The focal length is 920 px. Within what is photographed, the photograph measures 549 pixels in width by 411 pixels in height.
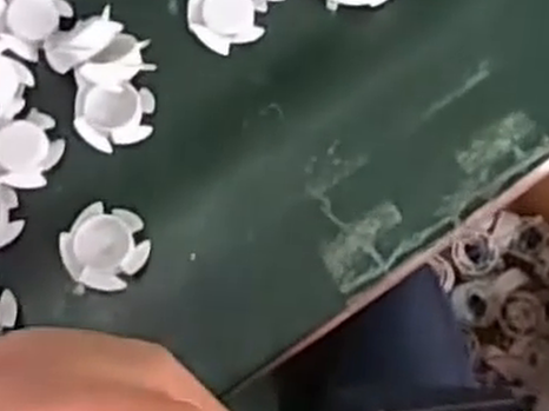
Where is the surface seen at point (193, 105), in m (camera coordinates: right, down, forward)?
(-0.042, -0.052, 0.475)

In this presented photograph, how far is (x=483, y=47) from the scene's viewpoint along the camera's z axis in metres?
0.565

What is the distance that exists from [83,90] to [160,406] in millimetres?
283

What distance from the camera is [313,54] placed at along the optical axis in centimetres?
48.7

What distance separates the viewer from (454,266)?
1126 mm

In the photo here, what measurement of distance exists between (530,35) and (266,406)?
10.98 inches

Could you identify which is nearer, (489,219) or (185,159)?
(185,159)

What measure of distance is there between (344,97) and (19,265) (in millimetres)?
200

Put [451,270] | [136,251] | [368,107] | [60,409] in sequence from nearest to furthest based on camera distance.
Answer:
1. [60,409]
2. [136,251]
3. [368,107]
4. [451,270]

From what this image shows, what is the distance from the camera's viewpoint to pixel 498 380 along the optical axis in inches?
43.01

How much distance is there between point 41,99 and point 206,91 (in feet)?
0.280

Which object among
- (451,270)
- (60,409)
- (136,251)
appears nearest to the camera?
(60,409)

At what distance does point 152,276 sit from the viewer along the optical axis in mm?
447

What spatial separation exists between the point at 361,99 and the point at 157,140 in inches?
5.00

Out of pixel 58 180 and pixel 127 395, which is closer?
pixel 127 395

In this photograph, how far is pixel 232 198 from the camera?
1.511 feet

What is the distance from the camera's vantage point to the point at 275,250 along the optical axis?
459 millimetres

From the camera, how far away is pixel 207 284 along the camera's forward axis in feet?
1.459

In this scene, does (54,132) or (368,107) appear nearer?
(54,132)

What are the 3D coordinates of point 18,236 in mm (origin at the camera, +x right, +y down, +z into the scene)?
(-127, 15, 449)

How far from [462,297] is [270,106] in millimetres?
708

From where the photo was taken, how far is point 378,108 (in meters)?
0.537

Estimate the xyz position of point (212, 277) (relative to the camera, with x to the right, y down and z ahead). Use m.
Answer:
(-0.030, 0.035, 0.446)
